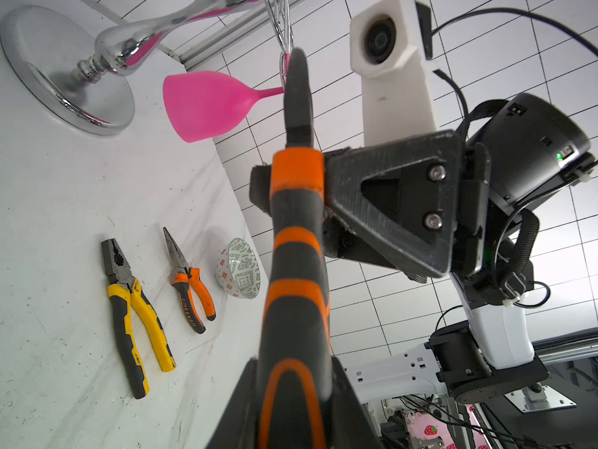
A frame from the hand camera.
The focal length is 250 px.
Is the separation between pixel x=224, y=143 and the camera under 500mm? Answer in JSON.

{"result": false}

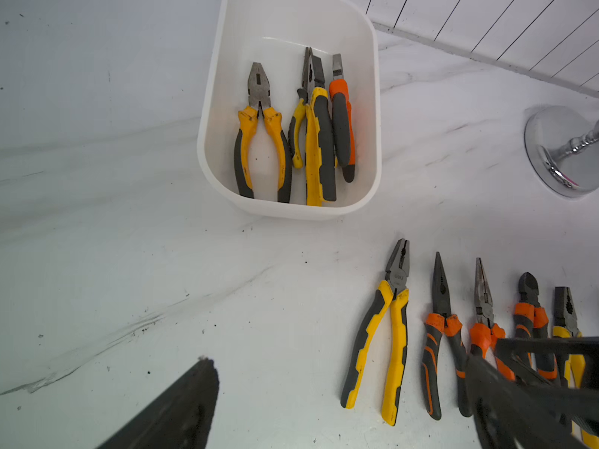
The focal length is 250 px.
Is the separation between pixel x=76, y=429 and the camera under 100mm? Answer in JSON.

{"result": false}

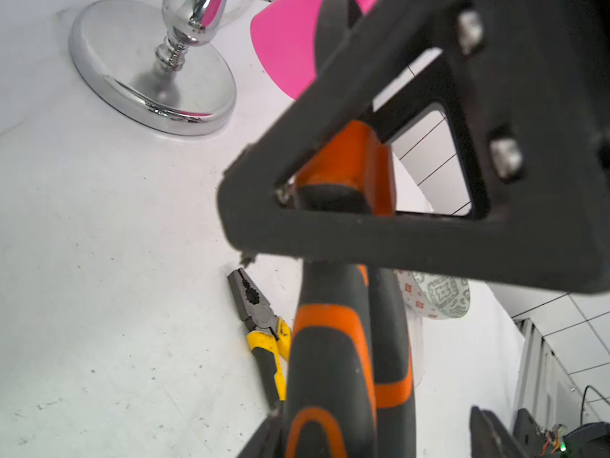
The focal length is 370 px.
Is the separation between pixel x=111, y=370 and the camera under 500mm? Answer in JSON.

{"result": true}

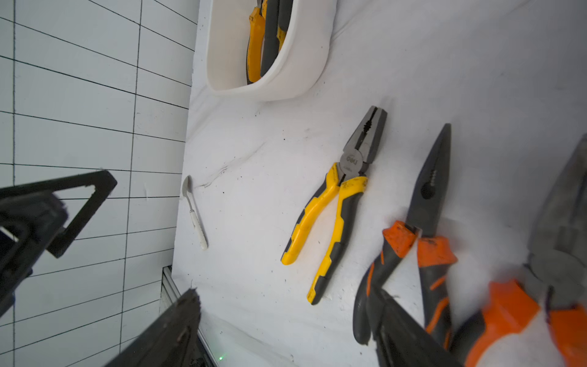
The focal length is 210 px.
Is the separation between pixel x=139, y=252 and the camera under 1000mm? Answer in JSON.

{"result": true}

